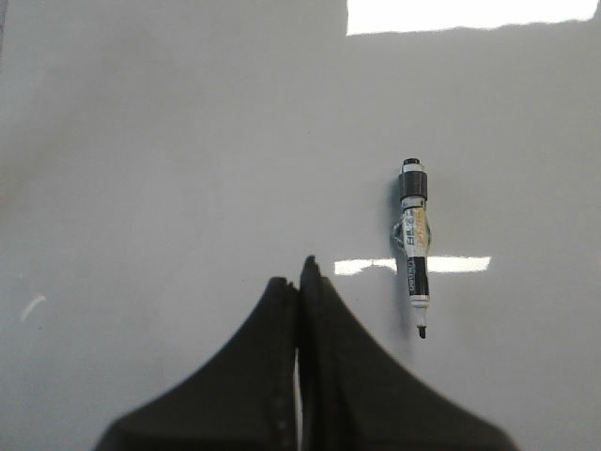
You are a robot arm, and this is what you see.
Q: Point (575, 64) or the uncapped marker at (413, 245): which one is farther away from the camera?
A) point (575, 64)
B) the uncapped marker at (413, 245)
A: A
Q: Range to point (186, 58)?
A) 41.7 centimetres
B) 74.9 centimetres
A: A
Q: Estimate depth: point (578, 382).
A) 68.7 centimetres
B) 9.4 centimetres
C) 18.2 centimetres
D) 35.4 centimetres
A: D
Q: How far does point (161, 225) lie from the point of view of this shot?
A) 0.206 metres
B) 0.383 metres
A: B
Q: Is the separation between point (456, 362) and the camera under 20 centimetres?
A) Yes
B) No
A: B
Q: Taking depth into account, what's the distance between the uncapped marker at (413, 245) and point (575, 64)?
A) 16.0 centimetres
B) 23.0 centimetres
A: B
